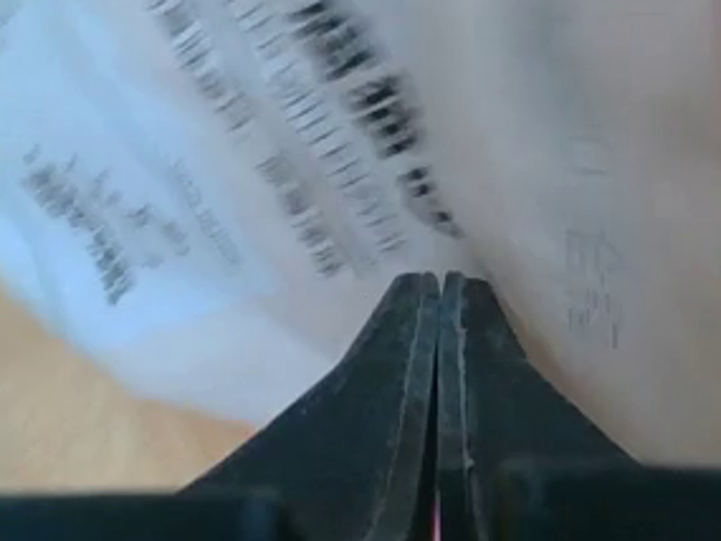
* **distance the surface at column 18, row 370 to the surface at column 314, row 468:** 252 millimeters
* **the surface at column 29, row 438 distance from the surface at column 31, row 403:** 10 millimeters
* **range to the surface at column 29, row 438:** 323 millimeters
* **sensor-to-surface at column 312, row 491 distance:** 79 millimeters
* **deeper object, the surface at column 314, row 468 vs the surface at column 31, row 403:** the surface at column 31, row 403
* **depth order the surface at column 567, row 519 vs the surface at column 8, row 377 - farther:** the surface at column 8, row 377
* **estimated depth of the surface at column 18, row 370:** 318 millimeters
